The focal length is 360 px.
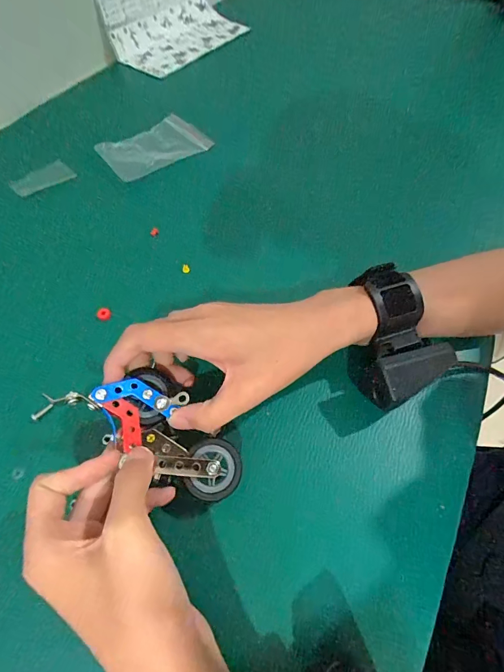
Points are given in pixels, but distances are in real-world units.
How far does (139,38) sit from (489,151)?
2.388ft

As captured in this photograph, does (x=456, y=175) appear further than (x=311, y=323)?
Yes

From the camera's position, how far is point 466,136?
2.429 feet

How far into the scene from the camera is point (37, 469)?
16.78 inches

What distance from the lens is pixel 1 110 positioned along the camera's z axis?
0.657 m

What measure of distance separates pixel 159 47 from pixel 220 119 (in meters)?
0.177

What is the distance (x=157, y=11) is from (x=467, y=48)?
0.525m

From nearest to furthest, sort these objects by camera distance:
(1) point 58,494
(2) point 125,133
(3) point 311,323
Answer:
(1) point 58,494, (3) point 311,323, (2) point 125,133

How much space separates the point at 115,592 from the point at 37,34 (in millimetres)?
758

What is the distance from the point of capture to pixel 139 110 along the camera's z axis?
1.719ft

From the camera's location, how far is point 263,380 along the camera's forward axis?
22.1 cm

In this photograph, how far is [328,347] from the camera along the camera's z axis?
233 millimetres

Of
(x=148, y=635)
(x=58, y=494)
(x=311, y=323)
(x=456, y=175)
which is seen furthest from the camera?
(x=456, y=175)

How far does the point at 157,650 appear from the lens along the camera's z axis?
0.145 metres

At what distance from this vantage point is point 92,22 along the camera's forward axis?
20.83 inches

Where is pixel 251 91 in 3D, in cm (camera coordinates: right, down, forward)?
(-0.1, -32.7, 48.3)

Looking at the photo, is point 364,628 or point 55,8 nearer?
point 364,628

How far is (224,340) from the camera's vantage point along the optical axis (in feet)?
0.698

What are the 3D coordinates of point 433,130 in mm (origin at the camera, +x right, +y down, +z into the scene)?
(376, -427, 750)

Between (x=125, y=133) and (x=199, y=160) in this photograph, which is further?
(x=125, y=133)

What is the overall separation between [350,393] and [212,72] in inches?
19.96

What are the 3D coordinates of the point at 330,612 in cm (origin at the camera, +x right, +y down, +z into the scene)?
(4.6, 16.3, 21.3)

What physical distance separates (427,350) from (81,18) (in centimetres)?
66.2
